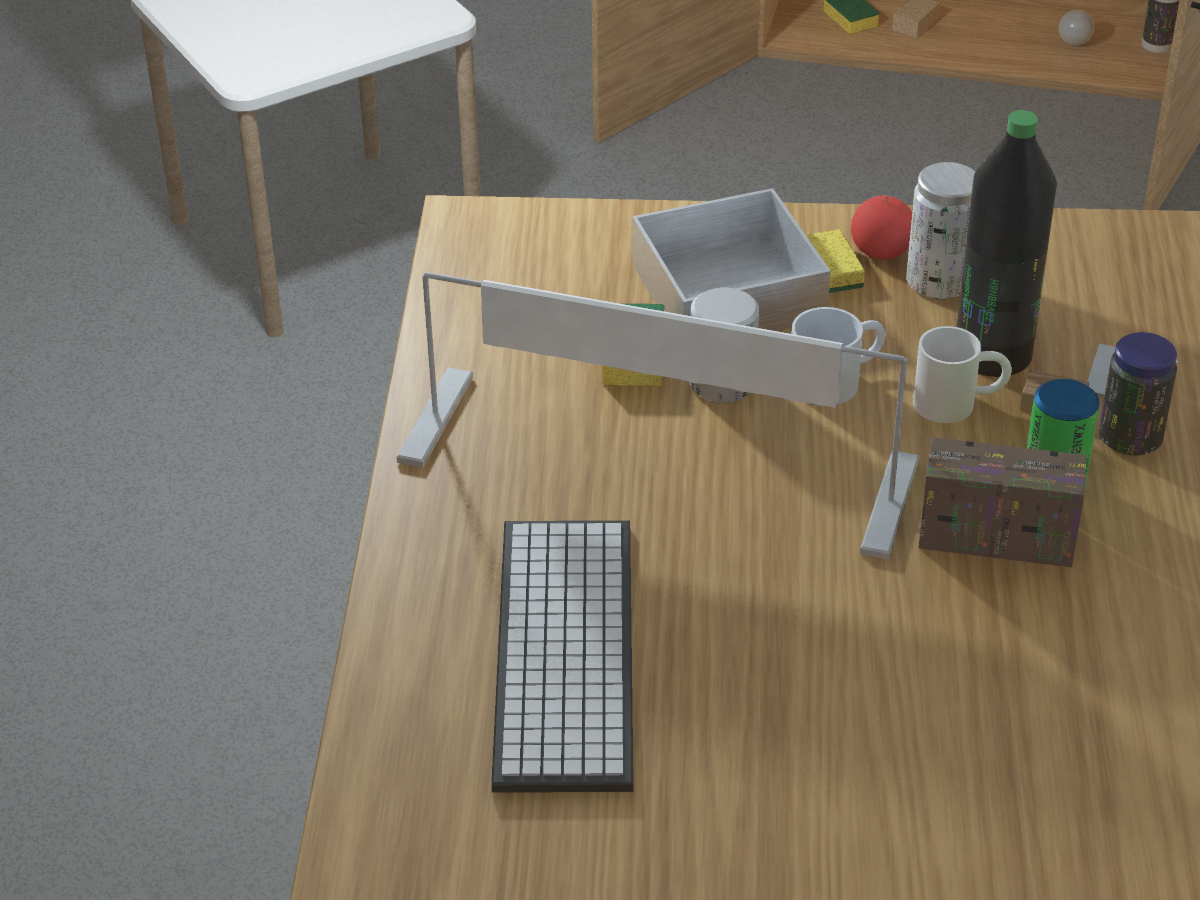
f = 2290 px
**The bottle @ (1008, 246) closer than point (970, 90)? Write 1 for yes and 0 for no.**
1

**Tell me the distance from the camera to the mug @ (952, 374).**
approximately 2.45 m

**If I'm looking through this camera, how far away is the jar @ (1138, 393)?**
approximately 2.39 m

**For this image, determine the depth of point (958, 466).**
approximately 2.29 m

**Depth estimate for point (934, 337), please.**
approximately 2.49 m

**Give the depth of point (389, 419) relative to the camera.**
approximately 2.51 m

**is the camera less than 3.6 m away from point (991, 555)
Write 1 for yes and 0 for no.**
1

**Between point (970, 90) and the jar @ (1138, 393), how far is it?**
approximately 2.02 m

